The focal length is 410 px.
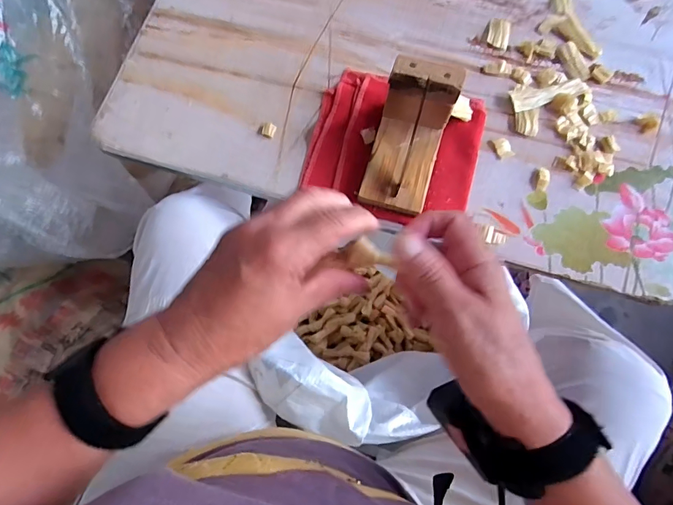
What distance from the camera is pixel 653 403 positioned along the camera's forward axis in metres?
0.370

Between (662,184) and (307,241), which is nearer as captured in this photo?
(307,241)

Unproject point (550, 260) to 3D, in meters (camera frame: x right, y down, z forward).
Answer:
(0.199, 0.007, 0.382)

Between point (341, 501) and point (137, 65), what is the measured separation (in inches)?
18.32

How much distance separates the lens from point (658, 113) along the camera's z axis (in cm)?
42.1

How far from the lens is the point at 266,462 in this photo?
0.861 feet

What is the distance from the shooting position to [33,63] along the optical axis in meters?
0.554

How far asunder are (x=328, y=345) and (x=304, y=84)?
16.86 inches

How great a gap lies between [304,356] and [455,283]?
0.257 m

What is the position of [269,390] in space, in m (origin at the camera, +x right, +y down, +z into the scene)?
(-0.071, 0.145, 0.431)

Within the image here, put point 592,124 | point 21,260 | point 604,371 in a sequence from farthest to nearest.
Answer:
point 21,260 > point 592,124 > point 604,371

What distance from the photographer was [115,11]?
57.4 centimetres

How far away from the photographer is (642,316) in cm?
85.3

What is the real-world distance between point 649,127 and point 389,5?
304mm

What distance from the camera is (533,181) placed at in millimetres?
403

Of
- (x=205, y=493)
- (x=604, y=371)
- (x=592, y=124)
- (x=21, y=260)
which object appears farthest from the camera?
(x=21, y=260)

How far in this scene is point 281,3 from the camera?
47.1cm

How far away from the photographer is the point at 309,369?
43.0 centimetres

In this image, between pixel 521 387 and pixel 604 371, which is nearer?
pixel 521 387

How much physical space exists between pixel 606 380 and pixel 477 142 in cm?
25.2

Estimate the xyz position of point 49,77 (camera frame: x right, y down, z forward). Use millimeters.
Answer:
(-396, -242, 566)

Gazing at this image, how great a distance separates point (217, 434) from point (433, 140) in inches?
14.04
